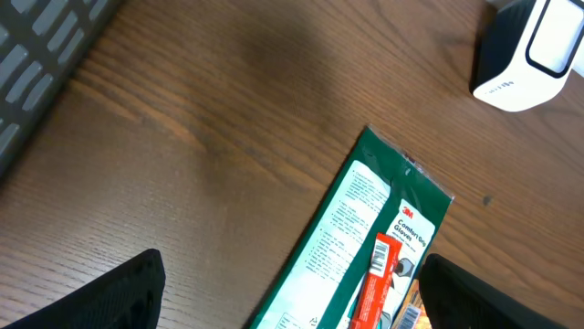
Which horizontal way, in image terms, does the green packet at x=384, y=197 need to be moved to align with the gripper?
Left

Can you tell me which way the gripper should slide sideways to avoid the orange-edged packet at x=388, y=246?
Left

